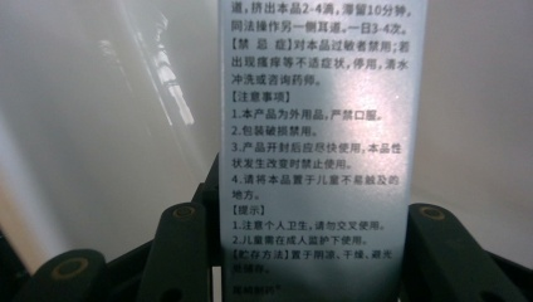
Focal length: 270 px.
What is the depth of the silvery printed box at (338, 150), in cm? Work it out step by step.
Physical size ≈ 4.4 cm
Opposite edges: (221, 150), (411, 150)
Size in the image = 411 - 221 = 190 px
Depth = focal length * physical size / size in the image = 270 * 4.4 / 190 = 6.3 cm
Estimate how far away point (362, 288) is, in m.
0.068
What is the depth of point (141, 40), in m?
0.197
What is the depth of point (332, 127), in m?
0.062
